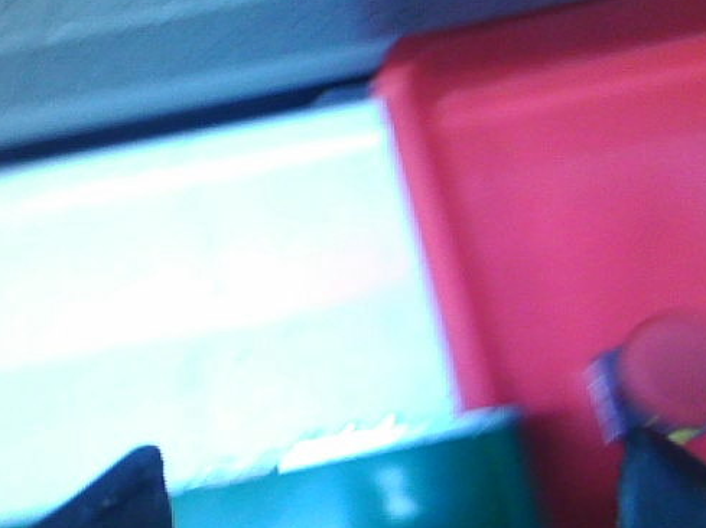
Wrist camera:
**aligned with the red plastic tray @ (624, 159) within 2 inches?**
no

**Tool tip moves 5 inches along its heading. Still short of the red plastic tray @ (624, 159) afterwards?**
yes

